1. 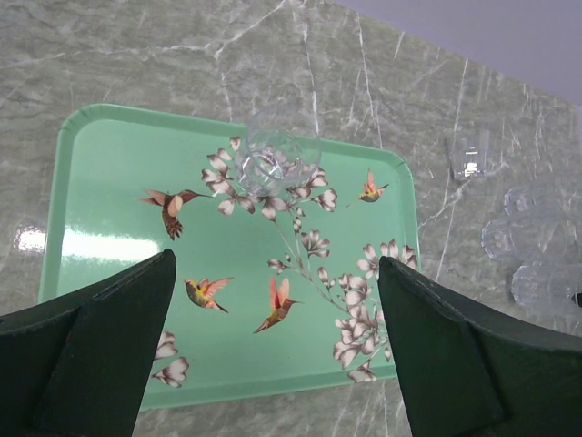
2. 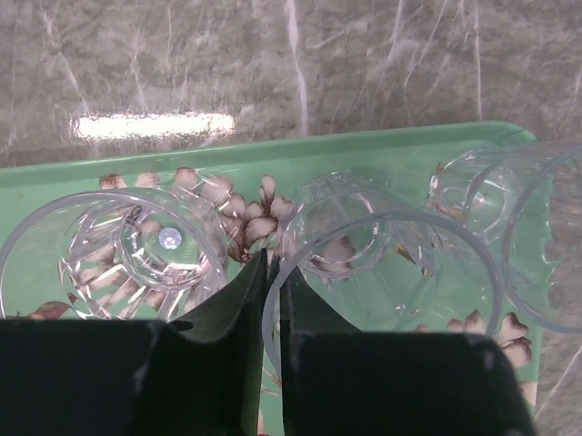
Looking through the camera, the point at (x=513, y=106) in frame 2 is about 8.6in away.
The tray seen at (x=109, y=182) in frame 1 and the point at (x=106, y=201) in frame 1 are 0.8in apart.
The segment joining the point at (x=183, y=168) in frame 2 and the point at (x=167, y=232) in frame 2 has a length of 1.5in.
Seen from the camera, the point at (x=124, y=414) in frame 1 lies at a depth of 4.2in.
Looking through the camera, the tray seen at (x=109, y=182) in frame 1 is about 14.7in away.
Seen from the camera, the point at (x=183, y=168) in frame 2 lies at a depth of 8.2in.
